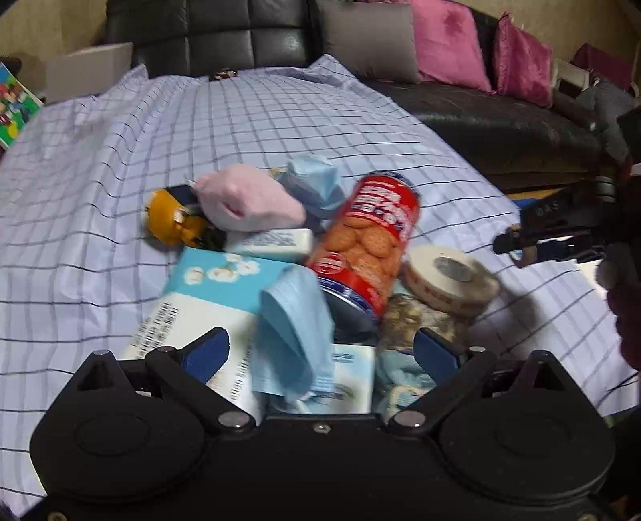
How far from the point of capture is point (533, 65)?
1123mm

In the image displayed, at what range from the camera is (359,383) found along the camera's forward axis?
18.6 cm

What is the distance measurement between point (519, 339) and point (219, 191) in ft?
0.961

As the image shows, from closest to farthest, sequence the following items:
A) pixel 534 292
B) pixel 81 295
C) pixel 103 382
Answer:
1. pixel 103 382
2. pixel 81 295
3. pixel 534 292

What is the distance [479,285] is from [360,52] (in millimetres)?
1033

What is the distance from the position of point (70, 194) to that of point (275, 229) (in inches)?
11.48

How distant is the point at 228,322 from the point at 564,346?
0.308 m

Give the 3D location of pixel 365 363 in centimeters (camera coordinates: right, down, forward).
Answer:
(3.0, 7.1, 19.8)

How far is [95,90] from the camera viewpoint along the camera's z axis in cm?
47.7

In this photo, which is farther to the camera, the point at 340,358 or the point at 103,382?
the point at 340,358

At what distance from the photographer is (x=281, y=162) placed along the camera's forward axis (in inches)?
15.34

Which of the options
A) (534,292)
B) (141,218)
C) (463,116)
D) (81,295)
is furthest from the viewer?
(463,116)

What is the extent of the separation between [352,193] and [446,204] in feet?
0.501

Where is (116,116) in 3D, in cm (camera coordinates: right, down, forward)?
(-35.5, -24.8, 37.9)

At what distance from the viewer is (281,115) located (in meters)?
0.497

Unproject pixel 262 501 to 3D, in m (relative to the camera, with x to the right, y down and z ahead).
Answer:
(-0.010, 0.041, 0.037)

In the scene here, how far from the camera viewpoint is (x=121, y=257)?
0.880ft

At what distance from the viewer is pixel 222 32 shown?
86.3 centimetres

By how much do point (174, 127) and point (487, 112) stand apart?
944 mm

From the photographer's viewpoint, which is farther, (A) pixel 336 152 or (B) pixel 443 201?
(A) pixel 336 152

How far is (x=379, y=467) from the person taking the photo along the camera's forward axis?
0.046 metres

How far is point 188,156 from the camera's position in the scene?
381mm

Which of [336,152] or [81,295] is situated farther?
[336,152]
